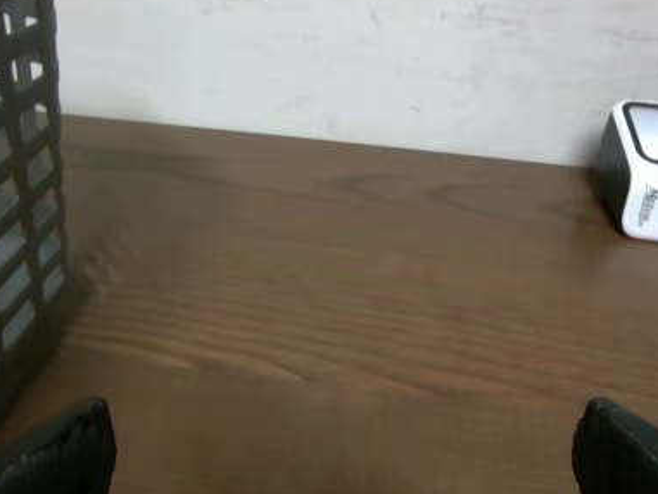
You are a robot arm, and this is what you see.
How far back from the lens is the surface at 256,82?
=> 0.599 metres.
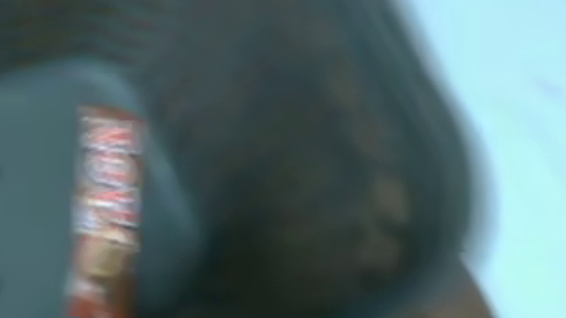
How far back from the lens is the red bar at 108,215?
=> 0.460 metres.
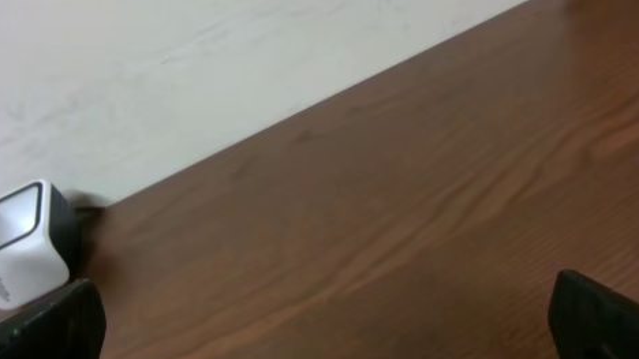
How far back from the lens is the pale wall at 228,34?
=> 0.540 metres.
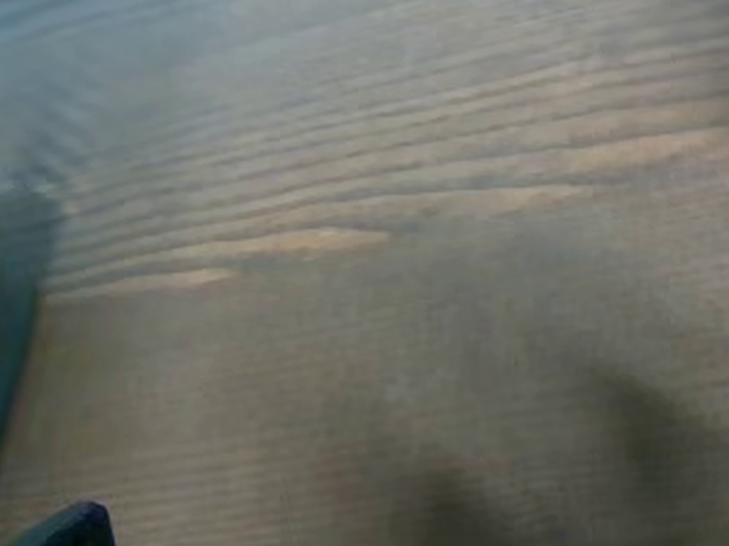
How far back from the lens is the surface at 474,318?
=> 0.253 metres.
